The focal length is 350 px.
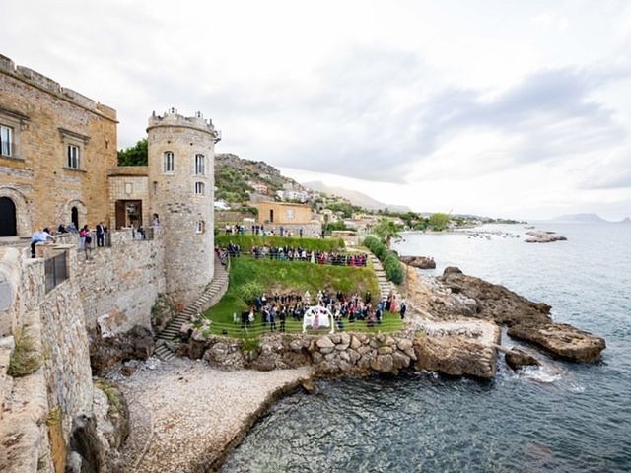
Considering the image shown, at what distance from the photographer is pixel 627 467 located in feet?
45.8

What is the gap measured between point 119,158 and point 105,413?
30.0 meters

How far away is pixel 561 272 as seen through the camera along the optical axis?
193ft

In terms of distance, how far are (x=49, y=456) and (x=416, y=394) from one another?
17498 mm

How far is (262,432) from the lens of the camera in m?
15.1

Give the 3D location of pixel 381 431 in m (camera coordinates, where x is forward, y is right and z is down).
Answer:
(15.62, 2.91, 8.64)

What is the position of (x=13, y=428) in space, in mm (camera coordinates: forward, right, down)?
(3785, -3250, 2062)

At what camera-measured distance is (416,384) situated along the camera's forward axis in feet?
64.5

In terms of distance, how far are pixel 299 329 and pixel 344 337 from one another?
2.81 metres

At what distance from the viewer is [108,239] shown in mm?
18906

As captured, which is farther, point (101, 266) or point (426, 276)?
point (426, 276)

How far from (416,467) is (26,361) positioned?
45.0 feet

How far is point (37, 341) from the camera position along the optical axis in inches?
233

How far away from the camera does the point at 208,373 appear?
724 inches

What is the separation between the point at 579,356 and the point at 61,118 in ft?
118

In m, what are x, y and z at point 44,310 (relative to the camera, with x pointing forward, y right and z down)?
(8.50, -6.54, 1.80)

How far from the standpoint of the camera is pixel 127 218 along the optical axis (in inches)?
1052

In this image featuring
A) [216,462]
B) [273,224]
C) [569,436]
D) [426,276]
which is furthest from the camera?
[426,276]

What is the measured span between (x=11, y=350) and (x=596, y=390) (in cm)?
2598

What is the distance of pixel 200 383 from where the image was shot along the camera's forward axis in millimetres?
17297

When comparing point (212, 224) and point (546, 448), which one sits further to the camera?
point (212, 224)

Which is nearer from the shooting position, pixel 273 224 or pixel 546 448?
pixel 546 448

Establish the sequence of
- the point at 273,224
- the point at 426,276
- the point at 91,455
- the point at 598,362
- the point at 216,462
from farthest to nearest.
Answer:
the point at 426,276 → the point at 273,224 → the point at 598,362 → the point at 216,462 → the point at 91,455
